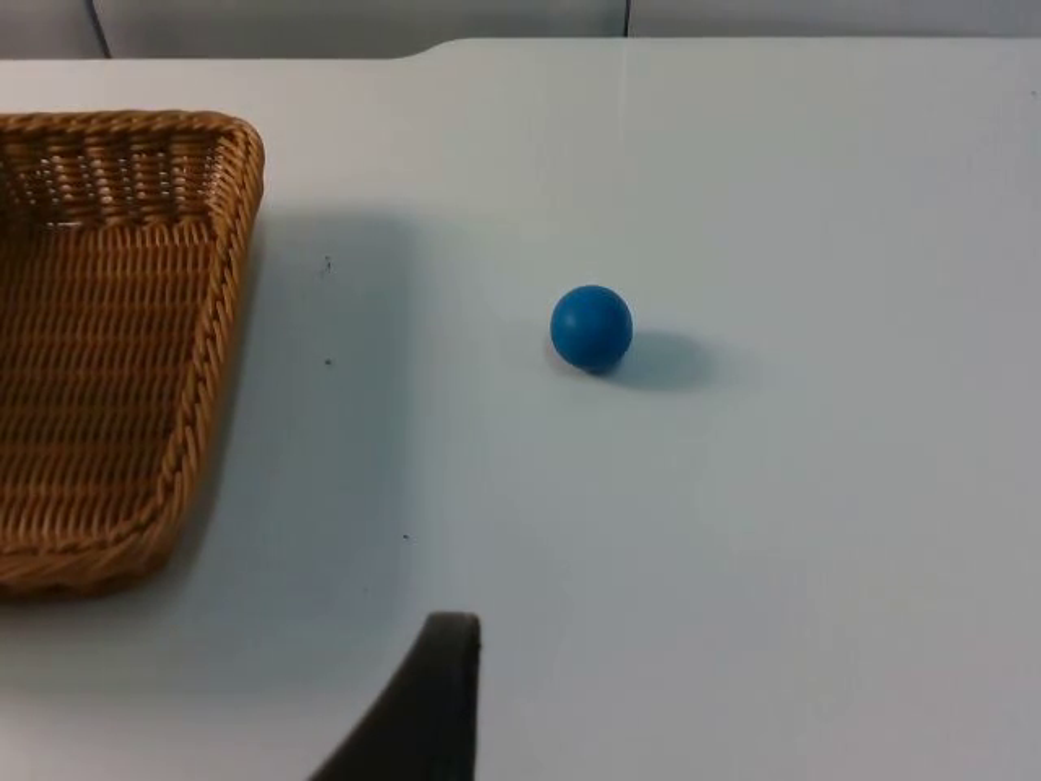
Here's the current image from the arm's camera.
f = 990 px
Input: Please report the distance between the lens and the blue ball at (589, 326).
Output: 49.1 cm
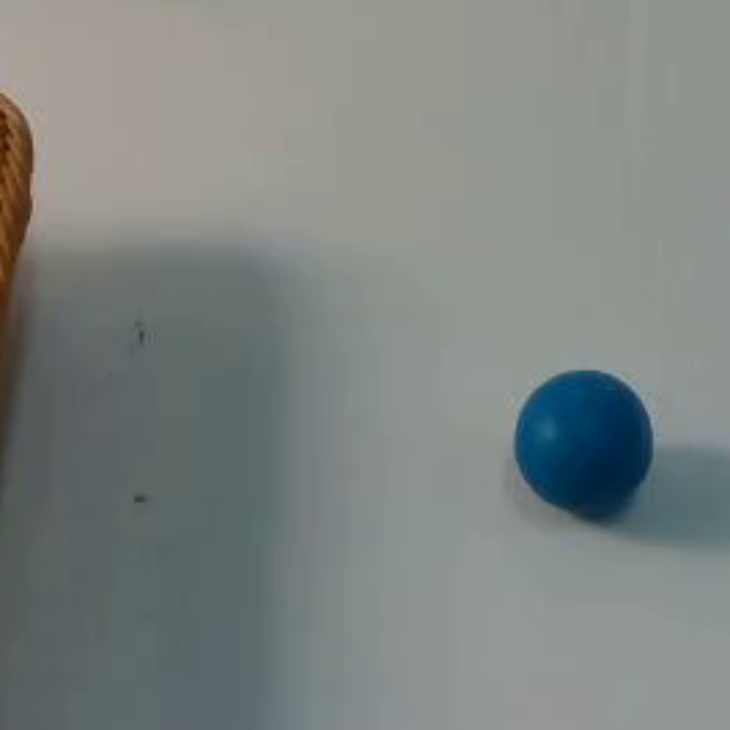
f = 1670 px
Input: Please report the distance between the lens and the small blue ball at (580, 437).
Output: 49.2 cm
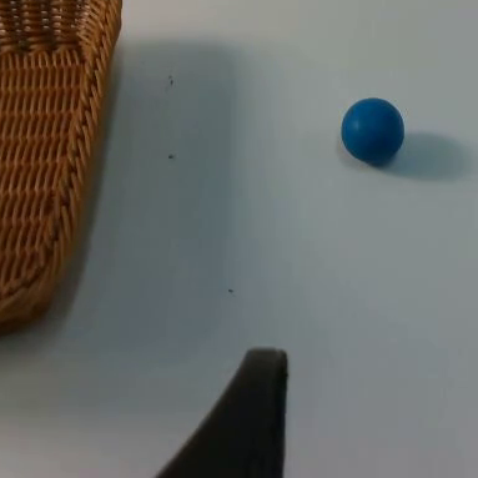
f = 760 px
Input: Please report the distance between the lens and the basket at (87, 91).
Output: 48.8 cm
